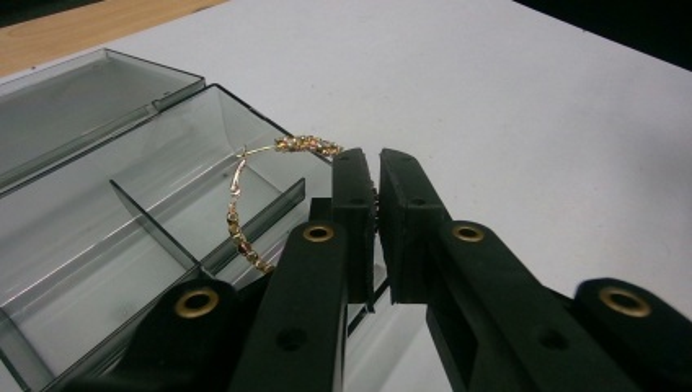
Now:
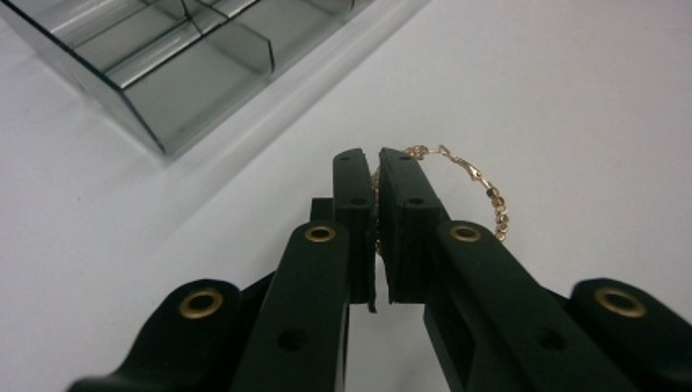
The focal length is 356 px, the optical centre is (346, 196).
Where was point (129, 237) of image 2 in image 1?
out of view
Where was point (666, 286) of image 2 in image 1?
out of view
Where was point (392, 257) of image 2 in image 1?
on the gripper
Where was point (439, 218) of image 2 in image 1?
on the gripper
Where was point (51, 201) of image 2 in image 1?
out of view
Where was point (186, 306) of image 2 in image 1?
on the gripper
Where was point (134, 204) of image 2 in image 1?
out of view
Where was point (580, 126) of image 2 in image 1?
out of view
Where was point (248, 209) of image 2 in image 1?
out of view
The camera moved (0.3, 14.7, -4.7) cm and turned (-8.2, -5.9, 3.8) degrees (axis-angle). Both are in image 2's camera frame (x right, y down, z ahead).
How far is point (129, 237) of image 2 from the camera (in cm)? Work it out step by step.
In image 1: out of view, so can't triangulate
Estimated depth ≈ 13.8 cm
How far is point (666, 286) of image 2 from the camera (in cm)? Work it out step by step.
In image 1: out of view, so can't triangulate
Estimated depth ≈ 12.6 cm
